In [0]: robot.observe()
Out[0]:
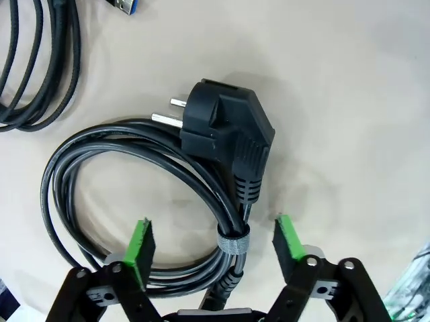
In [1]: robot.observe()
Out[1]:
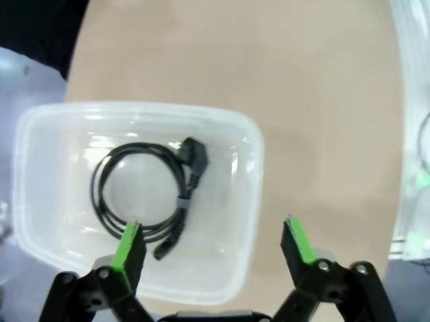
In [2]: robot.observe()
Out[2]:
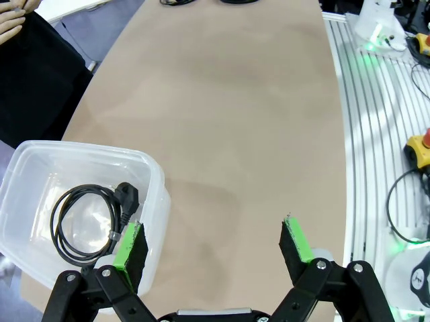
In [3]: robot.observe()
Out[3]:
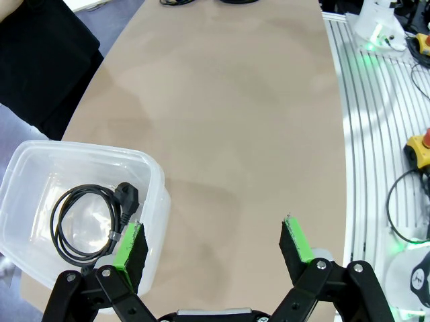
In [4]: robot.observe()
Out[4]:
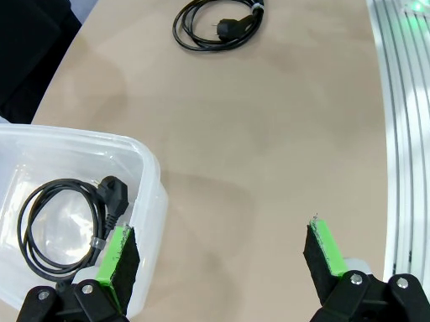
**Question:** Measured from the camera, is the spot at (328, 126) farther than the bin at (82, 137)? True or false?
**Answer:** True

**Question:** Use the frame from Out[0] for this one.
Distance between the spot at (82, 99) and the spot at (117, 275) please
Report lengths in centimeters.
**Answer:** 10.4 cm

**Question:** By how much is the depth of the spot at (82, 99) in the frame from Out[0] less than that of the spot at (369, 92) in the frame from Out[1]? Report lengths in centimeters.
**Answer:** 20.4 cm

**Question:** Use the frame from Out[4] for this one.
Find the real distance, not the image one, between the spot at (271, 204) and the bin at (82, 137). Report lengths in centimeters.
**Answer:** 23.9 cm

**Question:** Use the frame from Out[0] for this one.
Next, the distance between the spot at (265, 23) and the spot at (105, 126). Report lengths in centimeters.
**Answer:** 10.0 cm

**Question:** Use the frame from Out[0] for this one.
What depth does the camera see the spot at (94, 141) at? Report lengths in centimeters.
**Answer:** 12.9 cm

